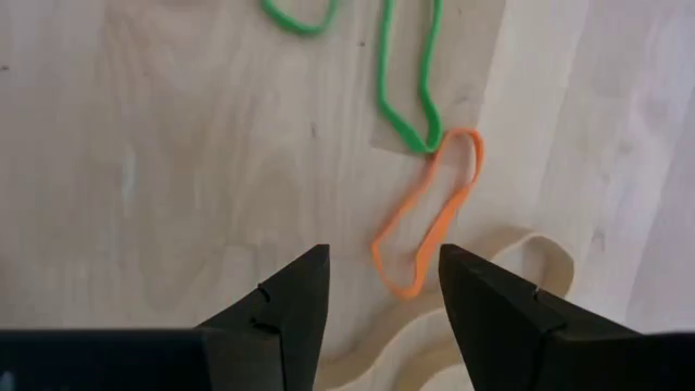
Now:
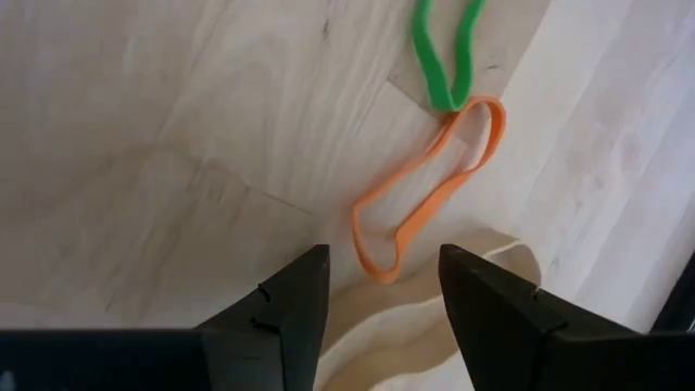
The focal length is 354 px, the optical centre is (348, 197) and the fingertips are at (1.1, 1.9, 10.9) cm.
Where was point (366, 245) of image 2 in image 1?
[388, 271]
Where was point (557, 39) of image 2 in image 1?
[520, 51]
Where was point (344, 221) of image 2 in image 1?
[369, 257]
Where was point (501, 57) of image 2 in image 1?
[465, 90]
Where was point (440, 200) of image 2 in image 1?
[449, 216]
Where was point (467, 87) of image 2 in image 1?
[437, 130]
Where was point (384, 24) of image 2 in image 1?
[356, 108]
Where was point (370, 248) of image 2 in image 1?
[393, 272]
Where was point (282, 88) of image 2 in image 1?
[295, 179]
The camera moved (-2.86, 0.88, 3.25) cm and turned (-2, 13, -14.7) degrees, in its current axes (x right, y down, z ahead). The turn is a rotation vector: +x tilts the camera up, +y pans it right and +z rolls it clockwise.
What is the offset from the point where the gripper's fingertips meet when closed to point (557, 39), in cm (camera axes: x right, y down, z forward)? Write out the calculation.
Match in image 1: (520, 51)
Lens distortion: small
Corrected for the turn = (520, 51) rotated by (2, -13, 14.7) degrees = (461, 85)
Shift in x = 461 − 557 = -96 px
Pixels from centre = 461 − 348 = 113 px
Depth = (focal length × move right − pixels from centre × move ahead) ÷ shift = (354 × (-2.86) − 113 × 3.25) ÷ (-96) = (-1012.44 − 367.25) ÷ (-96) = -1379.69 ÷ (-96) = 14.4 cm
Right of the camera = (x − centre x) × depth ÷ focal length = (557 − 348) × 14.4 ÷ 354 = 8.5 cm
Down from the camera = (y − centre y) × depth ÷ focal length = (39 − 197) × 14.4 ÷ 354 = -6.4 cm
From the fingertips = (right, down, depth) − fingertips = (8.5, -6.4, 14.4) − (1.1, 1.9, 10.9) = (7.4, -8.3, 3.5) cm
Between the fingers? no
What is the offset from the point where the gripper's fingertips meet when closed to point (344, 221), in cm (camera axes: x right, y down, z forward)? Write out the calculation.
Match in image 1: (369, 257)
Lens distortion: small
Corrected for the turn = (369, 257) rotated by (2, -13, 14.7) degrees = (274, 238)
Shift in x = 274 − 344 = -70 px
Pixels from centre = 274 − 348 = -74 px
Depth = (focal length × move right − pixels from centre × move ahead) ÷ shift = (354 × (-2.86) − (-74) × 3.25) ÷ (-70) = (-1012.44 − (-240.5)) ÷ (-70) = -771.94 ÷ (-70) = 11.0 cm
Right of the camera = (x − centre x) × depth ÷ focal length = (344 − 348) × 11.0 ÷ 354 = -0.1 cm
Down from the camera = (y − centre y) × depth ÷ focal length = (221 − 197) × 11.0 ÷ 354 = 0.7 cm
From the fingertips = (right, down, depth) − fingertips = (-0.1, 0.7, 11.0) − (1.1, 1.9, 10.9) = (-1.2, -1.2, 0.1) cm
Between the fingers? maybe
